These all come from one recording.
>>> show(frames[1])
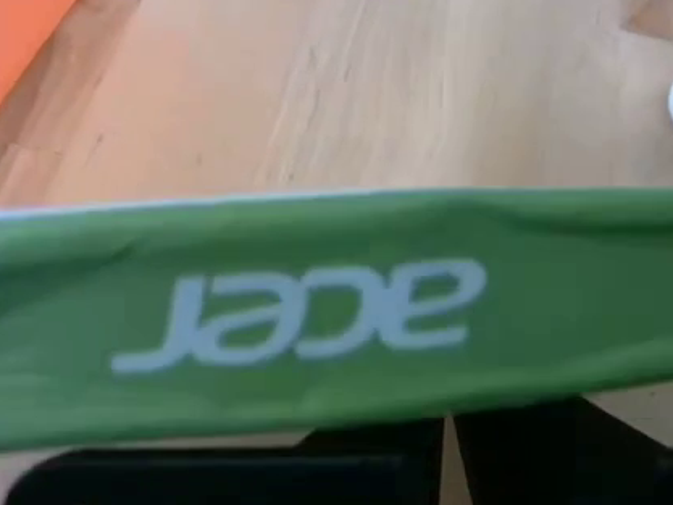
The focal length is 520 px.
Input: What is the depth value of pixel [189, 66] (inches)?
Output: 5.5in
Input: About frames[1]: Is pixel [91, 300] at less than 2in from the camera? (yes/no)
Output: no
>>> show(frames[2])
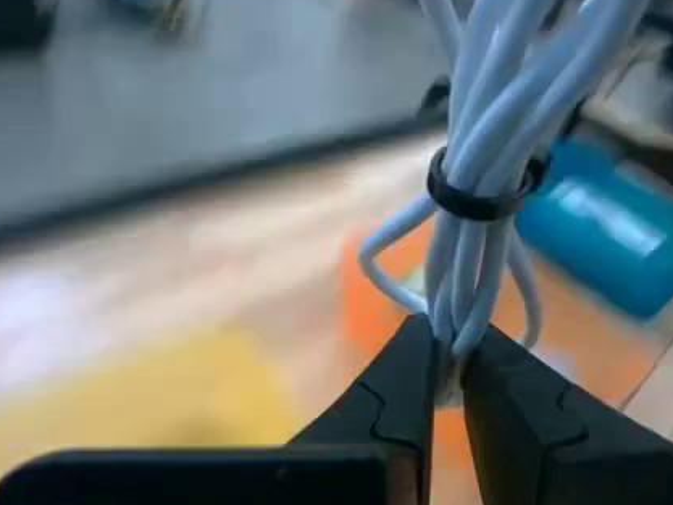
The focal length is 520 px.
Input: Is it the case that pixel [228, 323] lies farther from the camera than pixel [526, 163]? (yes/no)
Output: yes
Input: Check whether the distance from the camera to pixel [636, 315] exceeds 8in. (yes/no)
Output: yes
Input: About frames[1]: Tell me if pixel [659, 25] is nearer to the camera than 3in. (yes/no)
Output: no
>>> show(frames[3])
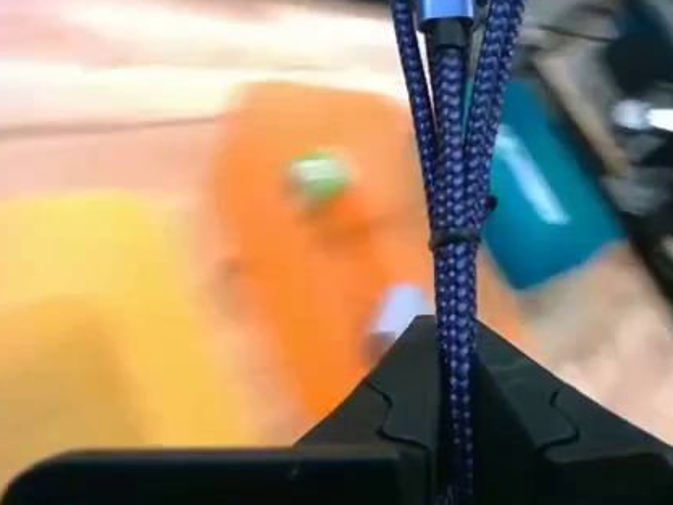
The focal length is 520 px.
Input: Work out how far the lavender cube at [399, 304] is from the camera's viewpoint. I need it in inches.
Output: 12.9in
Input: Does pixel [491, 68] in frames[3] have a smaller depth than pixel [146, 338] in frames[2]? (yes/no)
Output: yes
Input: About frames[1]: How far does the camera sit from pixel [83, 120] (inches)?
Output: 5.3in
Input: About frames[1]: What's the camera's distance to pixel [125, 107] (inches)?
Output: 5.3in
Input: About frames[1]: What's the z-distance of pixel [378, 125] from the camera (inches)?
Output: 5.3in
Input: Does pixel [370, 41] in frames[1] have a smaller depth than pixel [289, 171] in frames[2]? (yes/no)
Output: yes
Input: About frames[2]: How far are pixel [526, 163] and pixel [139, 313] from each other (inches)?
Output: 13.7in
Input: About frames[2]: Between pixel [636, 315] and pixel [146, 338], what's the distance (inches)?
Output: 15.7in
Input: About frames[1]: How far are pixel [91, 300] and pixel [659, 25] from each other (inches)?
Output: 6.5in
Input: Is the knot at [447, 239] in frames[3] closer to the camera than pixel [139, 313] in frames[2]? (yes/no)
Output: yes
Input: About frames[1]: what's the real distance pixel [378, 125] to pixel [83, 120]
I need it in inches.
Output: 2.8in
